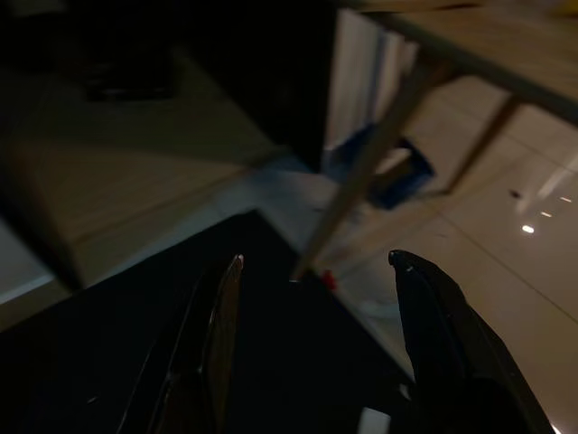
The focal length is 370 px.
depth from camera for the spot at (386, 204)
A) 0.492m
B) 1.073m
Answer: B) 1.073m
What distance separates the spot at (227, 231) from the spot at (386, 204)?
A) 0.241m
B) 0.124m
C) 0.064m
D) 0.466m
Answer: D) 0.466m
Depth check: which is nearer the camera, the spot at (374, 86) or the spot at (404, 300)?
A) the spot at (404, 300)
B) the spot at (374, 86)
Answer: A) the spot at (404, 300)
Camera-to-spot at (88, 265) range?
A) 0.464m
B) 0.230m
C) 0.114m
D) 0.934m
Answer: D) 0.934m
